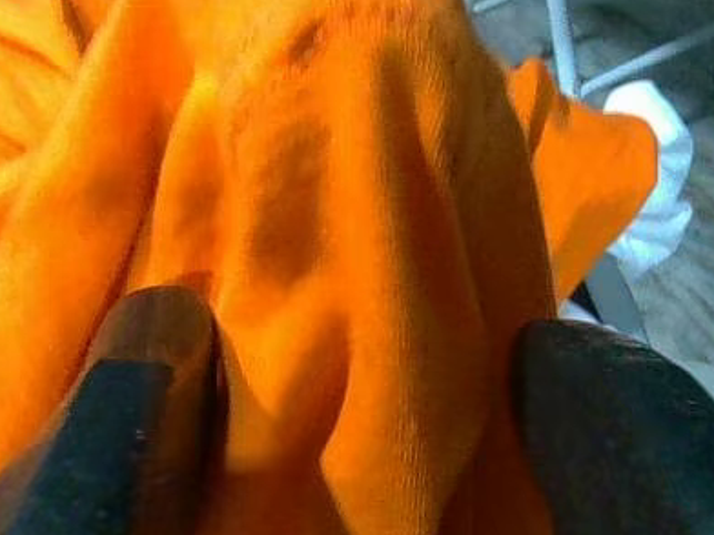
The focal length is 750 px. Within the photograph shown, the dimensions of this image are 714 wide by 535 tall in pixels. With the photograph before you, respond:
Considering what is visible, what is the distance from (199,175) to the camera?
0.099 meters

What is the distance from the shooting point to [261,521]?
8.6cm

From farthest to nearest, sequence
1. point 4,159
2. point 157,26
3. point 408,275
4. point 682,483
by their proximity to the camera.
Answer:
point 4,159 > point 157,26 > point 408,275 > point 682,483

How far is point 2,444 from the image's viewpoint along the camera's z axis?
0.322ft

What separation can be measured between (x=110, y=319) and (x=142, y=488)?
0.102 feet

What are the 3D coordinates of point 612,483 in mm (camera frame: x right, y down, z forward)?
(24, 20, 69)

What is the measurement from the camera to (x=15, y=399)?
99 millimetres

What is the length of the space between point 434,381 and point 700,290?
928 millimetres

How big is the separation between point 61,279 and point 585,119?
18.6 centimetres

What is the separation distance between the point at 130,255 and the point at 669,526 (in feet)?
0.268

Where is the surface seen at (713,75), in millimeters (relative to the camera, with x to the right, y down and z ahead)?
(520, -281, 1112)

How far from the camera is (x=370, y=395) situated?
0.082 m

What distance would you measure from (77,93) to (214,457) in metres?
0.062

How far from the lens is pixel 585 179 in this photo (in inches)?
9.13

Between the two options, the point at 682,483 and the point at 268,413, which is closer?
the point at 682,483

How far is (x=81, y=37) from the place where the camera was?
0.617 feet

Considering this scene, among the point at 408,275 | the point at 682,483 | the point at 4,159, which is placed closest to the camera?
the point at 682,483

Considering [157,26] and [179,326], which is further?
[157,26]

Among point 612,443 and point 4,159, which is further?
point 4,159

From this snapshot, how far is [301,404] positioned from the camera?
8.6 cm

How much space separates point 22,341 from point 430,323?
0.059m

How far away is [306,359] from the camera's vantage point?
0.282ft

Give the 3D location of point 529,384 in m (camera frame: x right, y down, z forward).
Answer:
(0.021, 0.015, 0.091)
